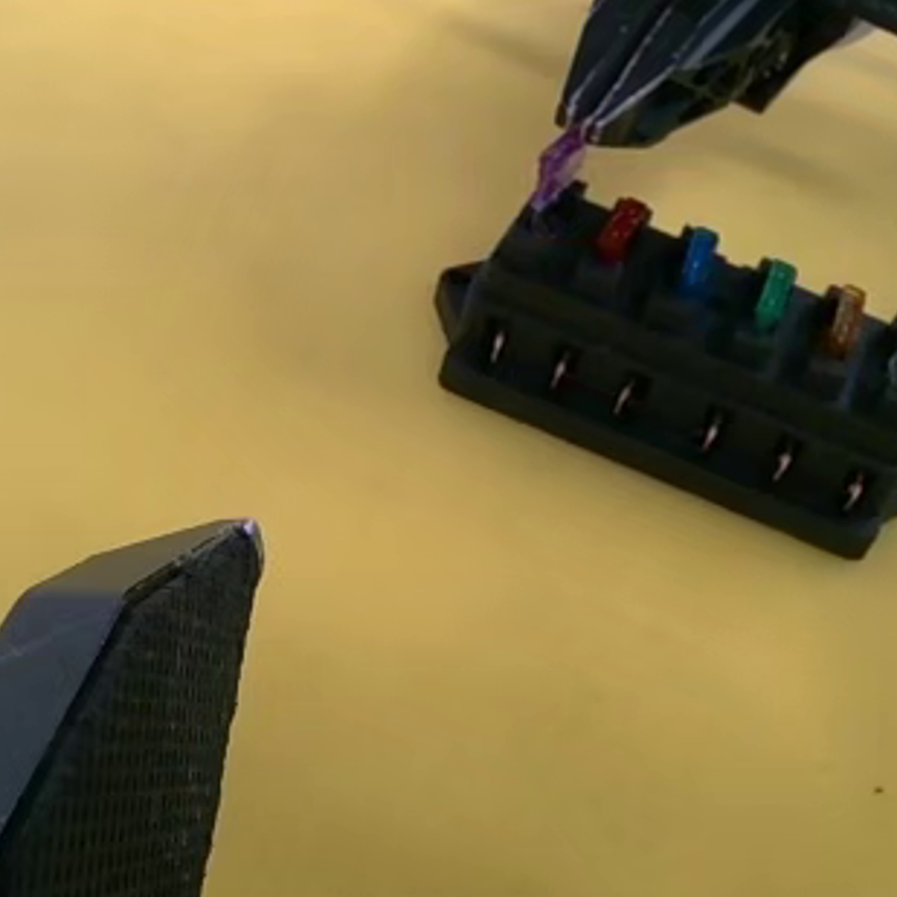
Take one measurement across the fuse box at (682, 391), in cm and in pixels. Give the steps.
Physical span ≈ 4.8 cm
Edges: (649, 474), (734, 265)
Span in the image = sqrt((734 - 649)^2 + (474 - 265)^2) = 226 px
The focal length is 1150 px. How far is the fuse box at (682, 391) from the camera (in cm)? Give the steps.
Distance from the camera = focal length * physical span / span in the image = 1150 * 4.8 / 226 = 24.4 cm
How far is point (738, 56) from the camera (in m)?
0.243
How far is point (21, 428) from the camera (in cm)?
21.8
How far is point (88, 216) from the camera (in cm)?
26.3
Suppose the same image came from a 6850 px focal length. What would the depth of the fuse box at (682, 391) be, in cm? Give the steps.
Distance from the camera = focal length * physical span / span in the image = 6850 * 4.8 / 226 = 145.5 cm
